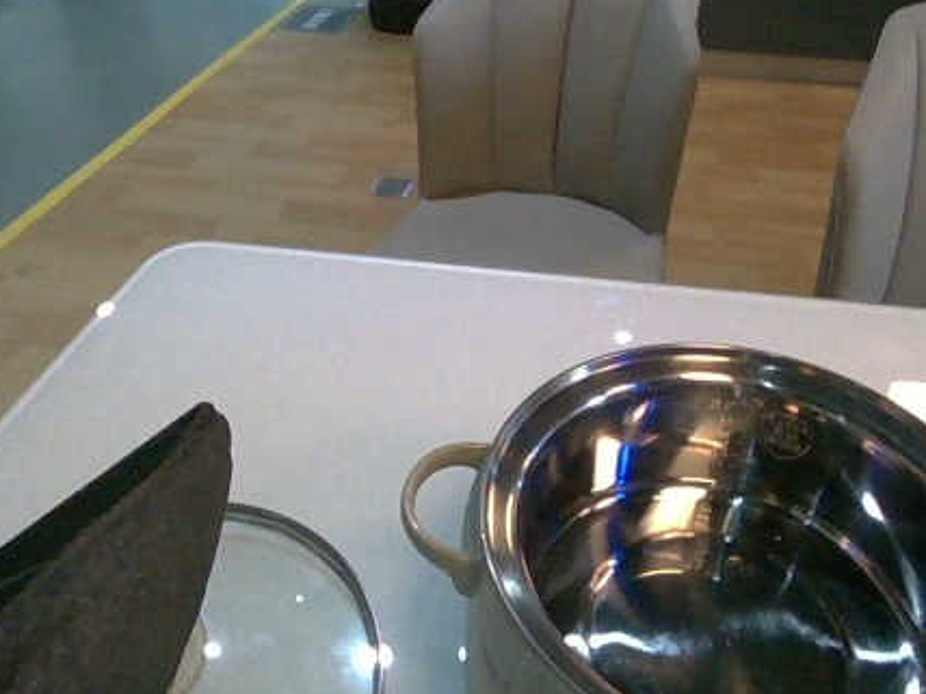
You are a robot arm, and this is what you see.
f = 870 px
The straight-line distance between the gripper tips and the pot at pixel (x=704, y=571) is 16.0 inches.
To line the gripper up with the lid at pixel (x=290, y=682), it should move 4.7 inches left and 13.8 inches down.
